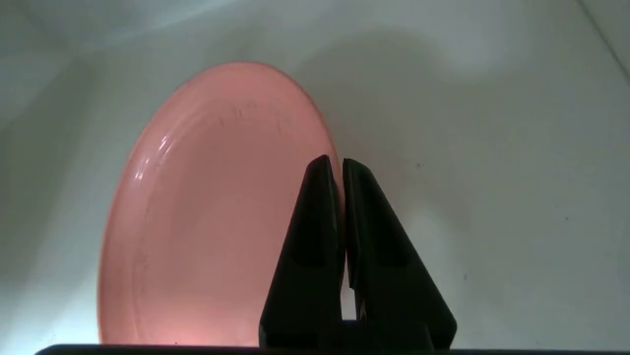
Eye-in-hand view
Estimate the distance from the camera to the point at (507, 139).
=> Estimated at 17.7 cm.
is the point at (465, 200) nearer to camera compared to the point at (155, 133)
Yes or no?
=> Yes
Which object lies further away from the lens, the point at (511, 294) or the point at (220, 86)?
=> The point at (220, 86) is farther.
Estimate the camera's range to the point at (415, 178).
=> Looks like 18.6 cm.
Is it more than 9 cm from the camera to the point at (622, 200)? Yes or no?
=> Yes
How far is the point at (220, 86) to the point at (155, 133)?
=> They're about 5.7 cm apart.
